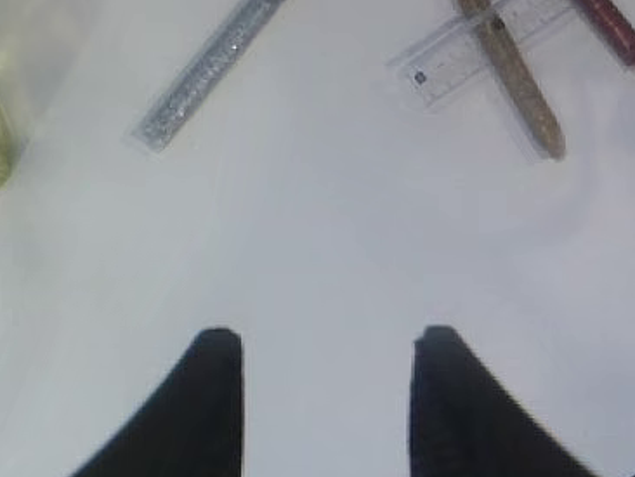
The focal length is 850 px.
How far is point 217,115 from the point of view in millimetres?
415

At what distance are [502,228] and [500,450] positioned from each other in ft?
1.162

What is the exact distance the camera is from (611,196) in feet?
1.445

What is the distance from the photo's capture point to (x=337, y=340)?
422 mm

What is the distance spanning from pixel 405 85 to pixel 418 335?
124 mm

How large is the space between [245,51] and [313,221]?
91mm

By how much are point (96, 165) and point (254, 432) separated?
14.8 centimetres

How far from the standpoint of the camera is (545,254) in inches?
17.16

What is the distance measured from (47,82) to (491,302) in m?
0.243

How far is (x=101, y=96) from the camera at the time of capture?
1.338ft

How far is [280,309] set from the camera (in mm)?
419

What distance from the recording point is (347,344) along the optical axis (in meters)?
0.423

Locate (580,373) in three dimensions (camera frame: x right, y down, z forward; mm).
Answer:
(132, 67, 438)

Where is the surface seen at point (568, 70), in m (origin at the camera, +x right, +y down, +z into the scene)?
(0.130, -0.087, 0.438)

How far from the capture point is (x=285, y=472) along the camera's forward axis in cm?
42.0

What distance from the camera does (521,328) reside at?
17.10 inches

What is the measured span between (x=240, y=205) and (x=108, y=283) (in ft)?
0.237

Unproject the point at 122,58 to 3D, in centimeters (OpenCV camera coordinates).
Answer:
(-9.5, -8.8, 40.9)
